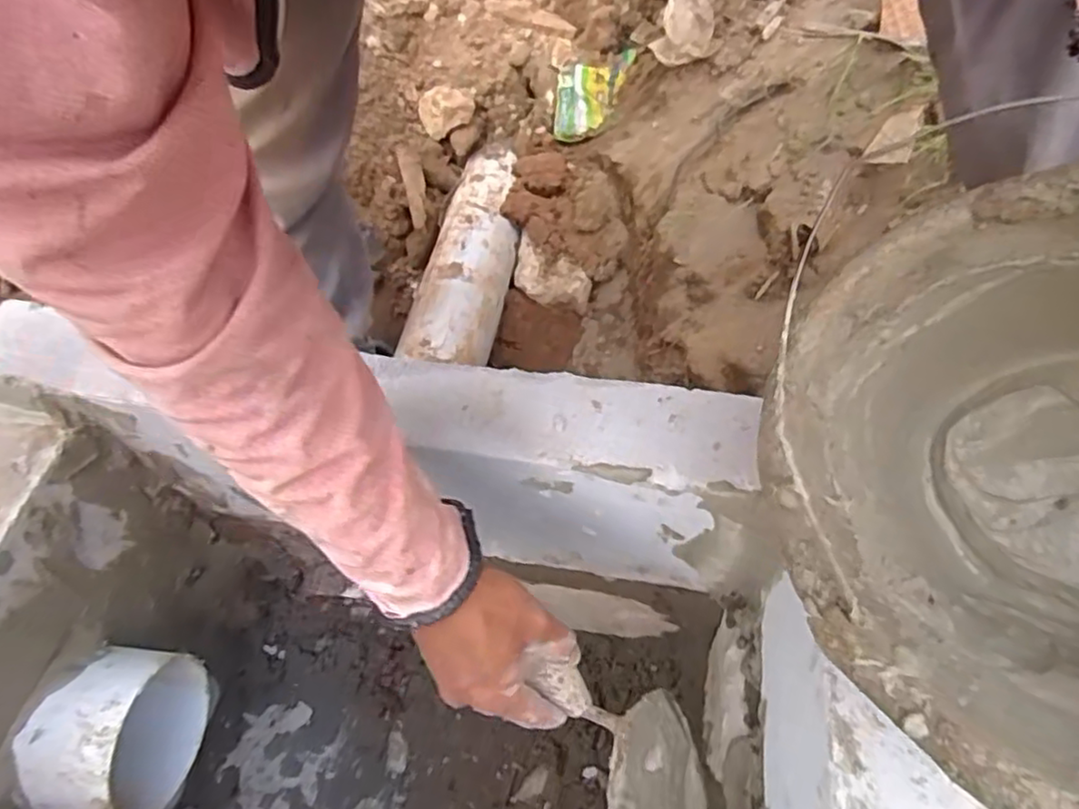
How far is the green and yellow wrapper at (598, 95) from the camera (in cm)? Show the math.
Opposite edges: (623, 50), (580, 142)
Physical span ≈ 15.0 cm
Apparent span = √((623 - 580)² + (142 - 50)²) = 102 px
Focal length ≈ 660 px
Distance = focal length × physical span / apparent span = 660 × 15.0 / 102 = 97.1 cm
